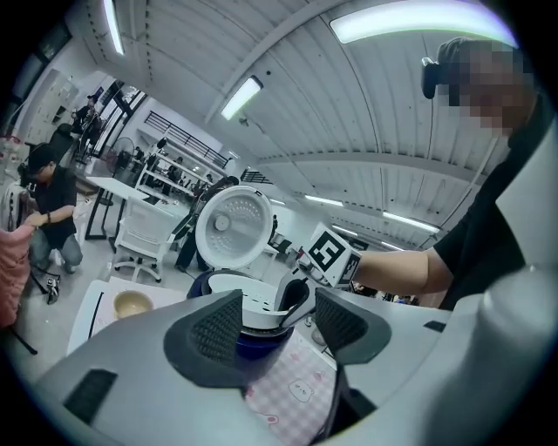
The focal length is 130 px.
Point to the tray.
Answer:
(253,300)

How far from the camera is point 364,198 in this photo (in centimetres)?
302.8

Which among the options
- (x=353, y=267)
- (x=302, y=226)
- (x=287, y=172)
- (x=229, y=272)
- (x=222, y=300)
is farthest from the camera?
(x=302, y=226)

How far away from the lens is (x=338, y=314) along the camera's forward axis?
0.065m

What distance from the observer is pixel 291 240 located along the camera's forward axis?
4.909m

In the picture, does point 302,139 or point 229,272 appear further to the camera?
point 302,139

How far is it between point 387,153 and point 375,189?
45.72 inches

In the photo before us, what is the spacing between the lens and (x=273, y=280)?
121.92 inches

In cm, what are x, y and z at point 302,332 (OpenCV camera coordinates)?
(36.3, 160.4, 166.1)

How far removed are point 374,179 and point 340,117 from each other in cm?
146.3

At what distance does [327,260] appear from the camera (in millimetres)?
200

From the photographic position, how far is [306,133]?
2043mm

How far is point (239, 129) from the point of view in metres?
2.677

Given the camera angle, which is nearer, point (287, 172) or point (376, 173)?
point (376, 173)

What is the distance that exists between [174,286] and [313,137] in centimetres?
307.6

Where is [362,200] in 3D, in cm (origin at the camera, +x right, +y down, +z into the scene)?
(228.7, -69.6, 320.1)

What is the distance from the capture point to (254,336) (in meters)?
0.199

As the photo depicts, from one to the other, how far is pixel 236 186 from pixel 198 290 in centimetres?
26.9
